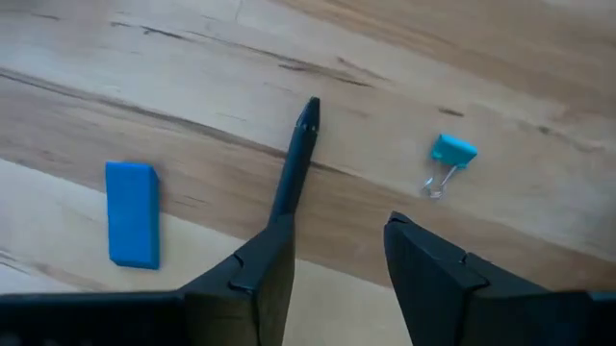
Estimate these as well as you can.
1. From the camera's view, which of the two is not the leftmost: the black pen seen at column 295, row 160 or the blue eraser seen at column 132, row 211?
the black pen
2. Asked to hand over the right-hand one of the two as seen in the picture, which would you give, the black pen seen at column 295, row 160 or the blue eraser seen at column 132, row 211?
the black pen
